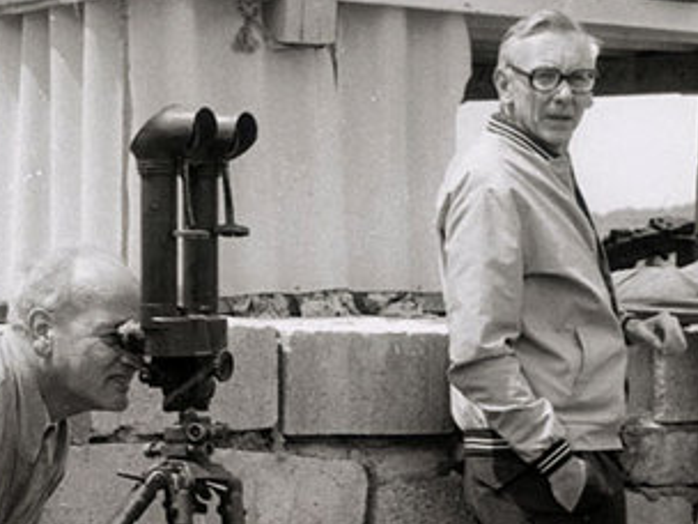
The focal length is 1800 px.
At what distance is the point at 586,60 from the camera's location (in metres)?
4.38

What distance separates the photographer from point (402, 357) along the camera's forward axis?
4.72 metres

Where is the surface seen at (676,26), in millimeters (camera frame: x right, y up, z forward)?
(1166, 841, 6511)

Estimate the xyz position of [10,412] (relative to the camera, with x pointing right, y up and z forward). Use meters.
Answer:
(-0.60, -0.27, 3.17)

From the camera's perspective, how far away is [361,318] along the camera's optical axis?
5500 mm

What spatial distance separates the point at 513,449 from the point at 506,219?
52cm

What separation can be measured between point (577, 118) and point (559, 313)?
19.4 inches

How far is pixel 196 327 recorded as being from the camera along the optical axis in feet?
10.3

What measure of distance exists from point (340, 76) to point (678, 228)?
2.08m

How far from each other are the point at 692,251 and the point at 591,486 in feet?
8.91

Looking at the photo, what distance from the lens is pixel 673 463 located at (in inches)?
198

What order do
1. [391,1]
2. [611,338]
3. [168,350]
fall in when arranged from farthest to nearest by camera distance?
[391,1], [611,338], [168,350]

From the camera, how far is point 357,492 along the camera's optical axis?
4703mm

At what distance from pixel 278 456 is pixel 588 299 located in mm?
928

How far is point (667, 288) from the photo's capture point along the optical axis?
5.12 meters

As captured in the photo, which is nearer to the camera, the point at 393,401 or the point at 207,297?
the point at 207,297

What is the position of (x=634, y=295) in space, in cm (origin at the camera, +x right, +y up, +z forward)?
(81, -9, 518)

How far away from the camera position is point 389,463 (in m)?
4.75

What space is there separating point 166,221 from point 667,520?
2275 mm

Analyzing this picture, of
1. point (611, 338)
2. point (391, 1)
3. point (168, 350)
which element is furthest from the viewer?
point (391, 1)

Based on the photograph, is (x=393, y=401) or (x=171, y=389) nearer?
(x=171, y=389)

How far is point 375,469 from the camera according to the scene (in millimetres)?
4728

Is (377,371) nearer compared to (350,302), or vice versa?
(377,371)
